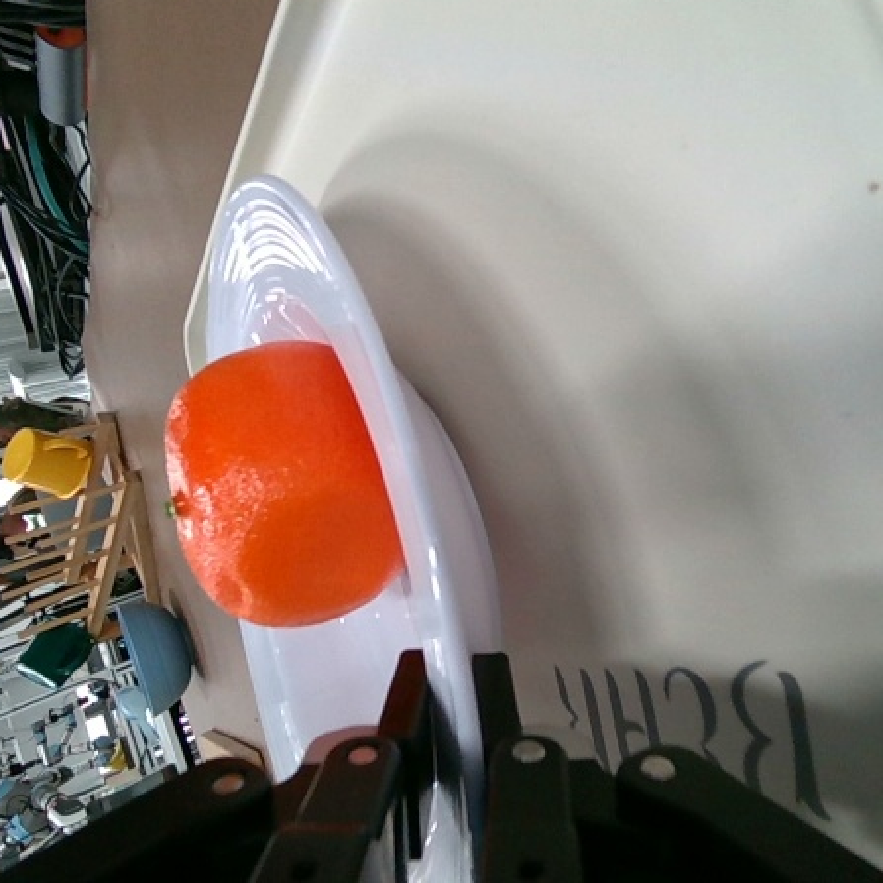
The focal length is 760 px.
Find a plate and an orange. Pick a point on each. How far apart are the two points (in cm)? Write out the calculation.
Plate: pixel (280, 274), depth ~ 21.0 cm
Orange: pixel (290, 537), depth ~ 16.9 cm
Difference in the image plane ~ 6.8 cm
Depth difference = 21.0 - 16.9 = 4.1 cm
Straight-line distance = sqrt(difference in the image plane**2 + depth difference**2) = sqrt(6.8**2 + 4.1**2) = 7.9 cm
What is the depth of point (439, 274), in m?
0.18
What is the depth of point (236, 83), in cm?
29.4
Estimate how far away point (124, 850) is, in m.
0.10
